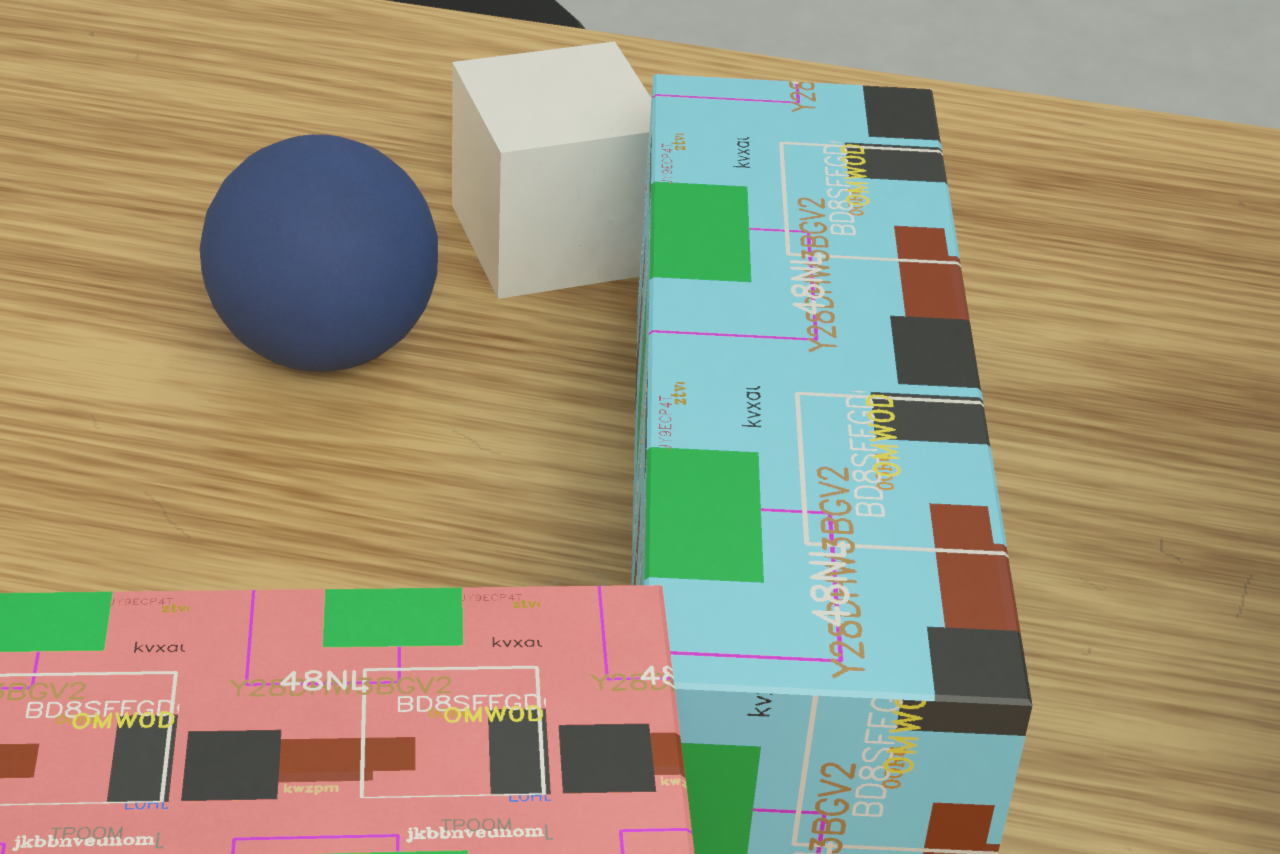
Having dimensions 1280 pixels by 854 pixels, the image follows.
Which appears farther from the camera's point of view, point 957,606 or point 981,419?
point 981,419

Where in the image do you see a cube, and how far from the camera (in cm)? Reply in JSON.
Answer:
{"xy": [551, 166], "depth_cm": 57.0}

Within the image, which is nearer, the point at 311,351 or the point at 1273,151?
the point at 311,351

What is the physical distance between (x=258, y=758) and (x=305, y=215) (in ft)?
0.72

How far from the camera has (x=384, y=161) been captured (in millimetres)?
544

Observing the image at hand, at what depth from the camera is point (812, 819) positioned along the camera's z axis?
415 mm

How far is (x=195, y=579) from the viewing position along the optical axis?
1.657 ft

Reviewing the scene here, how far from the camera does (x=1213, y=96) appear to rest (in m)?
2.36

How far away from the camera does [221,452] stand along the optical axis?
0.54 m

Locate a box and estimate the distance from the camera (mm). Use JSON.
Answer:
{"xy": [820, 476], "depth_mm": 438}

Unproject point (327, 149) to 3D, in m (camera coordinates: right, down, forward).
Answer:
(-0.073, -0.065, 0.537)

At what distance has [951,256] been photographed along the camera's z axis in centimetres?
49.7

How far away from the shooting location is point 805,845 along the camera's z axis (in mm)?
419

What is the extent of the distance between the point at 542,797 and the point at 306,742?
1.39 inches

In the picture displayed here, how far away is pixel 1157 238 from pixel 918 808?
0.26m

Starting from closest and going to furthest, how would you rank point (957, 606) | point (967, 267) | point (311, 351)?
point (957, 606)
point (311, 351)
point (967, 267)

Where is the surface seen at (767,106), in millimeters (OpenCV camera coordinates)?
(30, -75, 540)

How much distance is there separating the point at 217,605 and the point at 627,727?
66 mm

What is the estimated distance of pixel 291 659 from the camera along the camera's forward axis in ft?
1.13
